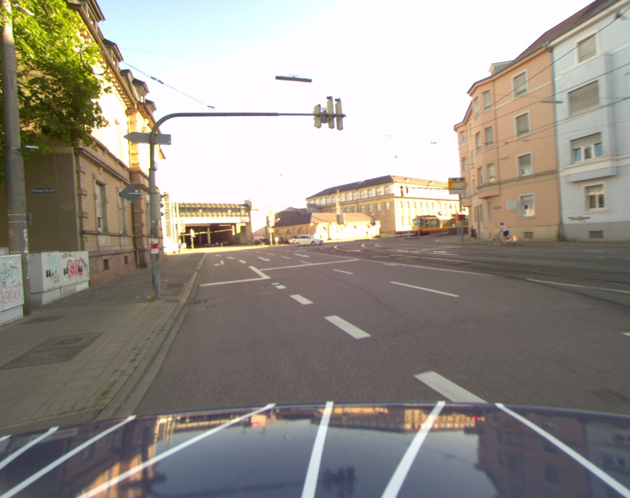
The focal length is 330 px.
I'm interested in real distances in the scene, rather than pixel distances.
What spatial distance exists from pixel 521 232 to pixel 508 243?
296 centimetres

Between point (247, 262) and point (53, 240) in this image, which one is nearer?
point (53, 240)

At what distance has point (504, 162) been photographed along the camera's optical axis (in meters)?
28.3

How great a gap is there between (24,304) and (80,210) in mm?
5862

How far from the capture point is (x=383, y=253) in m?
22.9

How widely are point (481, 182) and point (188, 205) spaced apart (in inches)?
2431

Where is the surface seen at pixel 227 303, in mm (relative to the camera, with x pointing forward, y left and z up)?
(9519, 2428, -1540)

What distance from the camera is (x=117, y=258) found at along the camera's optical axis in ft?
63.1

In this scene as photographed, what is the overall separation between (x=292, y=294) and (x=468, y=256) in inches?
468

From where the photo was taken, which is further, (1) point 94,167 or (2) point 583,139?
(2) point 583,139

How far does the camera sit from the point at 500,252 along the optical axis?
1996 centimetres

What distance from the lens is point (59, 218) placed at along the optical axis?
1225 cm

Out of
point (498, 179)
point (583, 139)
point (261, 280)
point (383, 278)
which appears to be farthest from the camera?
point (498, 179)

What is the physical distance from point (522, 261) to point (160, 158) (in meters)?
31.2

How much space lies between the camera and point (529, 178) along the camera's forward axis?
26.1 meters

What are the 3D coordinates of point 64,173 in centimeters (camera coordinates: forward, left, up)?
(1224, 896, 272)

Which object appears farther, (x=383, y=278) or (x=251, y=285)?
(x=251, y=285)

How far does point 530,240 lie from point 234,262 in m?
23.9

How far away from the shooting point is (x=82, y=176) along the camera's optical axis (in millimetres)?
12995

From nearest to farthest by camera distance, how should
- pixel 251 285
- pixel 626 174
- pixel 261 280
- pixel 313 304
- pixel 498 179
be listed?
pixel 313 304
pixel 251 285
pixel 261 280
pixel 626 174
pixel 498 179

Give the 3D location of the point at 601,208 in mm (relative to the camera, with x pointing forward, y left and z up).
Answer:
(21455, -19606, 2730)

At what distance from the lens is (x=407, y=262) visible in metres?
16.3

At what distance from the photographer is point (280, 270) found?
16956 mm
